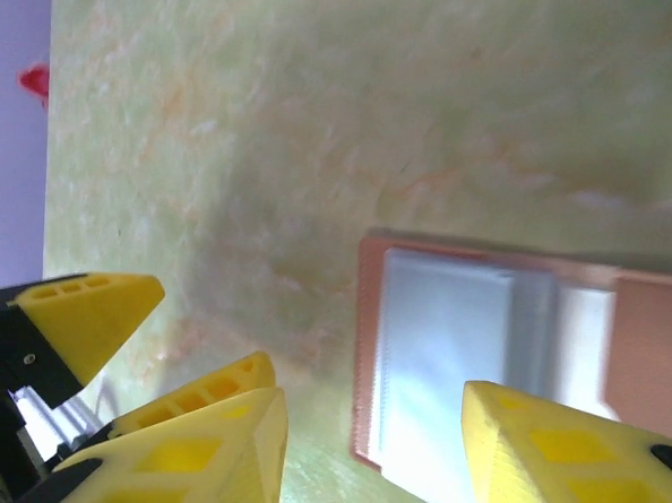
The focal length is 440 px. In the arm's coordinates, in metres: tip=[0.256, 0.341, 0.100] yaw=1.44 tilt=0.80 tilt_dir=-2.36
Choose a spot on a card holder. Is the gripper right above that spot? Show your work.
Card holder: at (453, 356)
Going straight down, the gripper lands at: (515, 337)
Error right in the image ~ -0.025 m
Error up in the image ~ -0.010 m
Image right, in the arm's axes = (cos(yaw), sin(yaw)) = (cos(1.44), sin(1.44)) = (0.130, 0.991)
Image up, in the arm's axes = (-sin(yaw), cos(yaw)) = (-0.991, 0.130)
Move = error right * image right + error up * image up = -0.025 * (0.130, 0.991) + (-0.010) * (-0.991, 0.130) = (0.007, -0.026) m
New position = tip + move = (0.256, 0.341) + (0.007, -0.026) = (0.263, 0.315) m
Length of the move = sqrt(0.007**2 + (-0.026)**2) = 0.027 m
Lined up (within 0.02 m)? 0.027 >= 0.02, so no
